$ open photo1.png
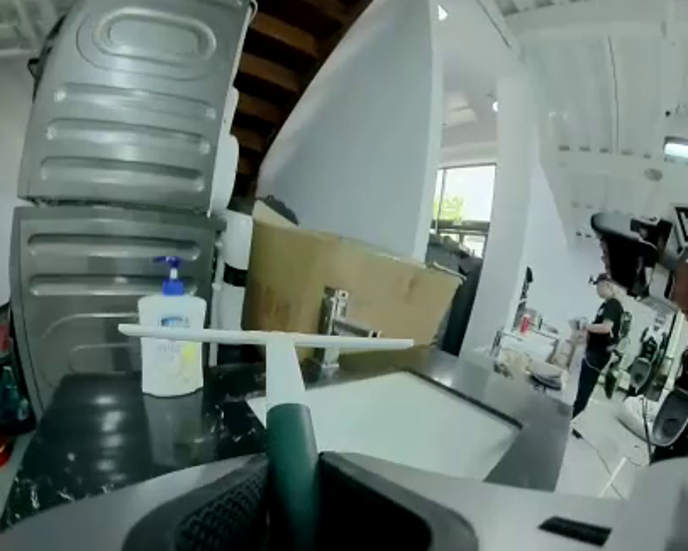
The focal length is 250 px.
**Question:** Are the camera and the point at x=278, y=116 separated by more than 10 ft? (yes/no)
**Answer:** No.

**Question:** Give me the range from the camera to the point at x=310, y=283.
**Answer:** Estimated at 2.0 ft.

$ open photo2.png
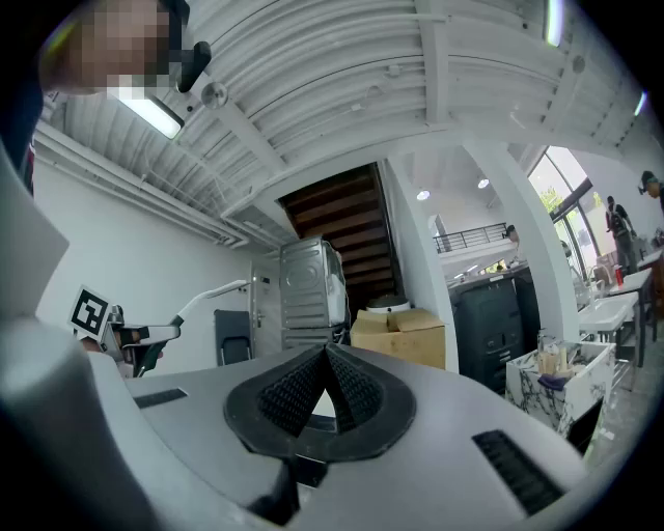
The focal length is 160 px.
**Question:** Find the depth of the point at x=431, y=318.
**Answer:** Approximately 2.8 ft.

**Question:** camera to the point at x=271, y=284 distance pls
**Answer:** The point at x=271, y=284 sits about 10.7 ft away.

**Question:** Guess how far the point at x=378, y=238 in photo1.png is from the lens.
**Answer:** 4.1 ft from the camera.

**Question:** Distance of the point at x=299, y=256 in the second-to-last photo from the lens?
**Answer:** Estimated at 2.1 ft.

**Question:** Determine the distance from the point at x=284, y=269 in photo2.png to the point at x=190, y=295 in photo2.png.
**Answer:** About 4.9 ft apart.

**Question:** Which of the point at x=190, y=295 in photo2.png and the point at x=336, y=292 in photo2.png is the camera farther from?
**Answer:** The point at x=190, y=295 in photo2.png.

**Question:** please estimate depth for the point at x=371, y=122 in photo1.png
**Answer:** The depth is 4.5 ft.

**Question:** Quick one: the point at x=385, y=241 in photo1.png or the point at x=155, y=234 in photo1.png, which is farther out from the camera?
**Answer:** Probably the point at x=385, y=241 in photo1.png.

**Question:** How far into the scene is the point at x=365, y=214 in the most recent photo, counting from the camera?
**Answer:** Somewhere near 6.7 ft.

